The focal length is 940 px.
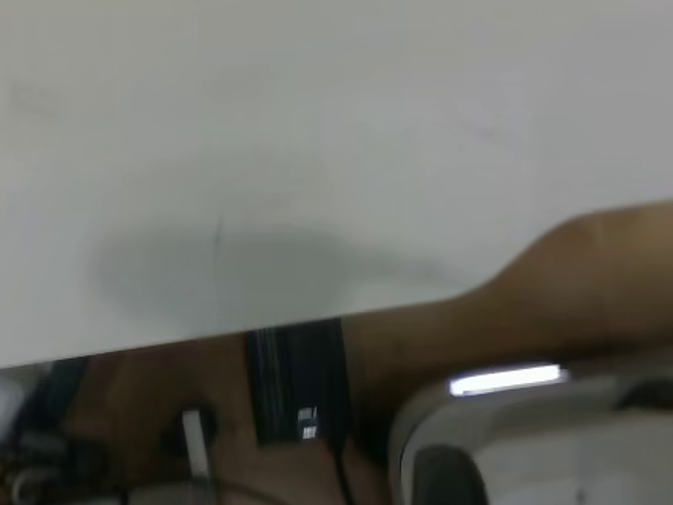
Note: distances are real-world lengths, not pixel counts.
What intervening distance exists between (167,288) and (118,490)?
85.2 cm

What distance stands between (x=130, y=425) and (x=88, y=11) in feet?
2.813

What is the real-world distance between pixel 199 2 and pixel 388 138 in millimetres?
87

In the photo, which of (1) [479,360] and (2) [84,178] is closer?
(2) [84,178]

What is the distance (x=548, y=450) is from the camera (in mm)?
733

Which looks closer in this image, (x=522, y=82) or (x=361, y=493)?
(x=522, y=82)

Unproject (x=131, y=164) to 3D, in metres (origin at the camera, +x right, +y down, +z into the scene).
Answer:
(-0.077, -0.033, 0.358)

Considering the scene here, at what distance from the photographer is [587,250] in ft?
3.739

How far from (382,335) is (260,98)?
79.4 centimetres

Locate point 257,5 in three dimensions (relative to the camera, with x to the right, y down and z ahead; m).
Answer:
(-0.030, -0.092, 0.359)

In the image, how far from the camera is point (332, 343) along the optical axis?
1133mm

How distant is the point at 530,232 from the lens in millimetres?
371

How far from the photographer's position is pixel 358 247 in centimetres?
36.6

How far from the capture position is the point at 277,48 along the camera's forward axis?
0.360 metres

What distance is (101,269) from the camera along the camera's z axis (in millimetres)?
359

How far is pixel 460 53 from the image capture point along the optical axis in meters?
0.366

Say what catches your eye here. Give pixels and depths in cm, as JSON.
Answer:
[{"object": "black box", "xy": [297, 380], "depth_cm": 113.3}]
